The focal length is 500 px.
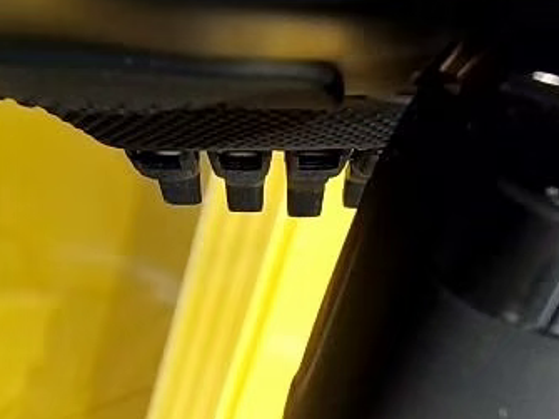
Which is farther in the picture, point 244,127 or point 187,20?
point 244,127

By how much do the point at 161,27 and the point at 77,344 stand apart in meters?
0.728

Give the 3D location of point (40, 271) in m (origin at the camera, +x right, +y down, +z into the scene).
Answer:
(-0.289, 0.076, 0.609)

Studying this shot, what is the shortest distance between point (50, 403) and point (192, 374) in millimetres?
513

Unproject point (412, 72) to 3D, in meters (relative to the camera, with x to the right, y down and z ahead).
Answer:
(0.016, -0.016, 0.060)

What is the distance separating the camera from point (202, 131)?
93 mm

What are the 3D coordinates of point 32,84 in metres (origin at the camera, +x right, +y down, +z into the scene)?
(-0.031, -0.016, 0.065)

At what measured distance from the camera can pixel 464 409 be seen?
62 mm

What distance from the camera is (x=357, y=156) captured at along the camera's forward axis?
0.467 ft

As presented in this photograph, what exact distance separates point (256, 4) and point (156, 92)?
2.1 cm

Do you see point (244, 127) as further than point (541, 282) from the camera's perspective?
Yes

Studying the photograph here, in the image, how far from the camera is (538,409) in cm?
6.0

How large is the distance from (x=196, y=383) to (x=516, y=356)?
25.5cm

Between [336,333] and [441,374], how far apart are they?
0.051 feet

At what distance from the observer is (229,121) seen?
0.287 feet

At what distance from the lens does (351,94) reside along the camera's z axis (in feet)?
0.216

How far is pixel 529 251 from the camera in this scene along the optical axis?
2.10 inches

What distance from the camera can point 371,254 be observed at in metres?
0.065

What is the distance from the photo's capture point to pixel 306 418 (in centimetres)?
7.7

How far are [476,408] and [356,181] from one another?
10.3 cm
